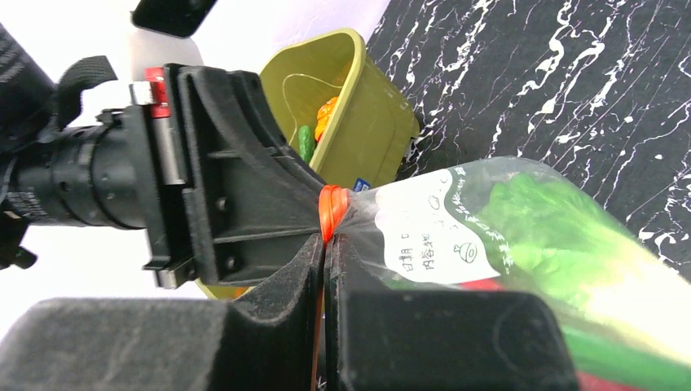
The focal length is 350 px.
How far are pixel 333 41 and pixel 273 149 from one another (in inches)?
14.33

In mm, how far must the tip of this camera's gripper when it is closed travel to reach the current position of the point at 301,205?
22

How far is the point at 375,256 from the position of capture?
0.499 ft

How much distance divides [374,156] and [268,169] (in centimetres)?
30.8

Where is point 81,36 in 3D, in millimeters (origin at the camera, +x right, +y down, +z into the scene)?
(-382, -236, 505)

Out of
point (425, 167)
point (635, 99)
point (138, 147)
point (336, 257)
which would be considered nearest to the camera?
point (336, 257)

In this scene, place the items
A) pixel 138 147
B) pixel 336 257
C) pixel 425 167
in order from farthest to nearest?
pixel 425 167 → pixel 138 147 → pixel 336 257

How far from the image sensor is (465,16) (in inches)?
21.71

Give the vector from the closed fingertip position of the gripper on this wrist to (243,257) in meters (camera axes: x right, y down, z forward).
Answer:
(-0.041, 0.011, 0.021)

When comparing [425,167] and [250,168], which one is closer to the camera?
[250,168]

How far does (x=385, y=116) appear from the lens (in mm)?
457

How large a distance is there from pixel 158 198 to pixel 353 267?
0.318 ft

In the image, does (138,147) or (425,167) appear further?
(425,167)

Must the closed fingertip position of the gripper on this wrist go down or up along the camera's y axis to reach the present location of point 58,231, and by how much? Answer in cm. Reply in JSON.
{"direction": "down", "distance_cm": 3.6}

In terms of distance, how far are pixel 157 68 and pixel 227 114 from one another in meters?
0.032

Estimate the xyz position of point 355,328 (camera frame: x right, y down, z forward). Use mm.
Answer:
(1, 13, 34)

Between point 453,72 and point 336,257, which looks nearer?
point 336,257

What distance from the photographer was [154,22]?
0.153 m

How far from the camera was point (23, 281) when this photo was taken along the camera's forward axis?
1.848 ft

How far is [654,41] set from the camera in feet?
1.147

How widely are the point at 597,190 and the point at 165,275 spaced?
37.1 centimetres

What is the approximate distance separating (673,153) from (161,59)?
0.399 metres

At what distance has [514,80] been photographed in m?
0.446

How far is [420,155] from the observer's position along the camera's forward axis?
0.507 metres

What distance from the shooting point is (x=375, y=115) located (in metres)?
0.440

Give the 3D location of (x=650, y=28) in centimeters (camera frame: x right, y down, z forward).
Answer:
(31.1, -17.5, 35.7)

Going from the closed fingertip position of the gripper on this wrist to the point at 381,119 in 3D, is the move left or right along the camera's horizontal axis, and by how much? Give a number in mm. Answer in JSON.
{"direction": "right", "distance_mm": 54}
